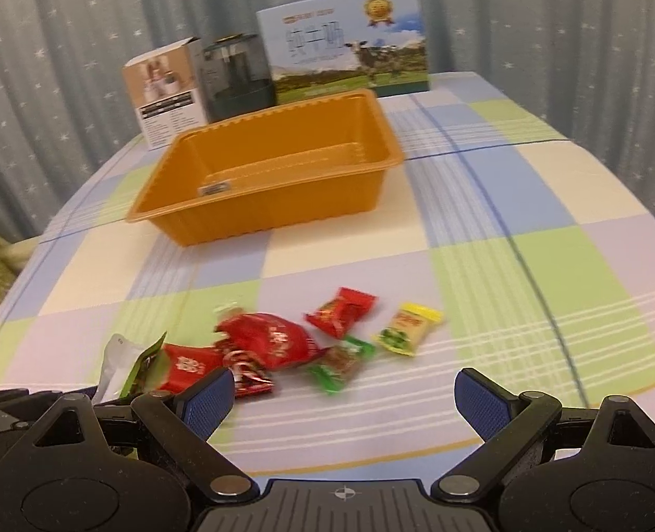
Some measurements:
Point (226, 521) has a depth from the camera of 4.7 cm.
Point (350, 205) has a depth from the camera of 37.5 cm.
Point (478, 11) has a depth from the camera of 70.8 cm.
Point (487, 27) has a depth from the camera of 73.5 cm.
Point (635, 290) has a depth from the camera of 23.7 cm.
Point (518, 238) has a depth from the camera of 31.4 cm.
